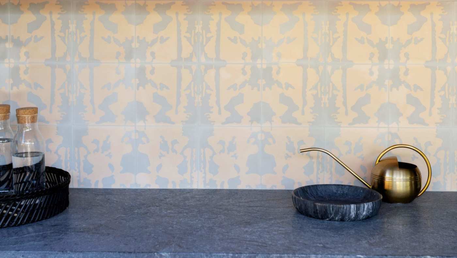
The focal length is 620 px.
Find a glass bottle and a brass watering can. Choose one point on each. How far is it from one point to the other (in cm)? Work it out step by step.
Glass bottle: pixel (28, 153), depth ≈ 178.3 cm
Brass watering can: pixel (392, 176), depth ≈ 185.8 cm
Difference in the image plane ≈ 107.1 cm
Depth difference = 185.8 - 178.3 = 7.5 cm
Straight-line distance = √(difference in the image plane² + depth difference²) = √(107.1² + 7.5²) = 107.4 cm
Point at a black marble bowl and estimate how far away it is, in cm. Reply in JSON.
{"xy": [337, 202], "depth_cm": 186.0}
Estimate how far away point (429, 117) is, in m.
2.030
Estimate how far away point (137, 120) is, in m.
2.058
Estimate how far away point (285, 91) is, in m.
2.040
